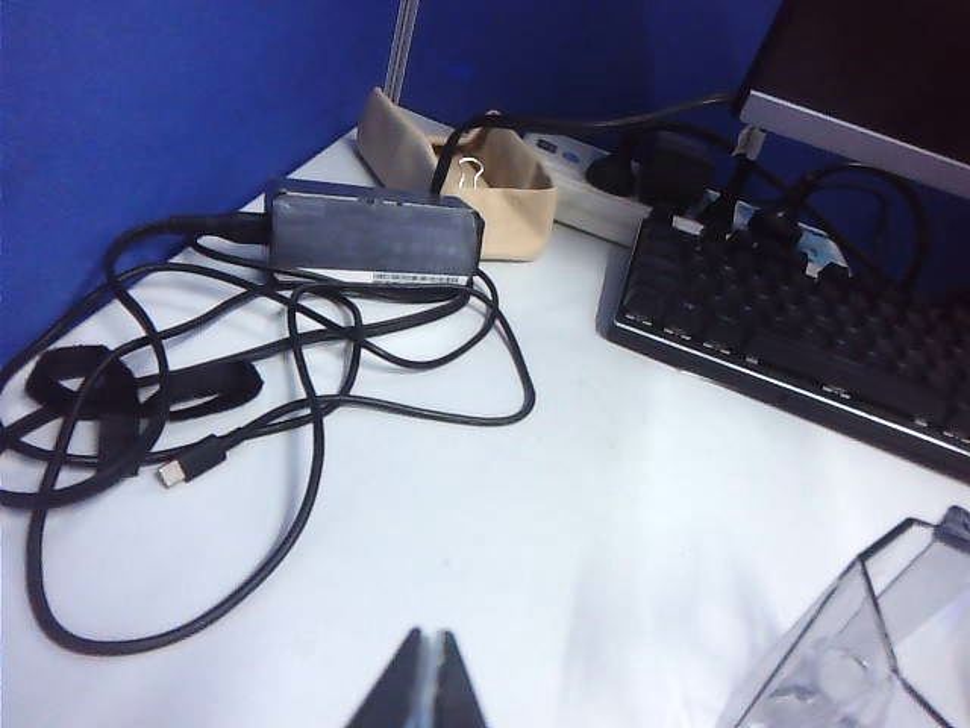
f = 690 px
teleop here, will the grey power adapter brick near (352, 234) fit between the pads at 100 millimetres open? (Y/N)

Y.

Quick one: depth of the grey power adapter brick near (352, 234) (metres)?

0.355 metres.

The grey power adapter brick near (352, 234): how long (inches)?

4.3 inches.

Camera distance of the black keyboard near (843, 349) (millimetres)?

409 millimetres.

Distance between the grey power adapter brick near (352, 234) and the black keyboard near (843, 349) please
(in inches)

11.4 inches.

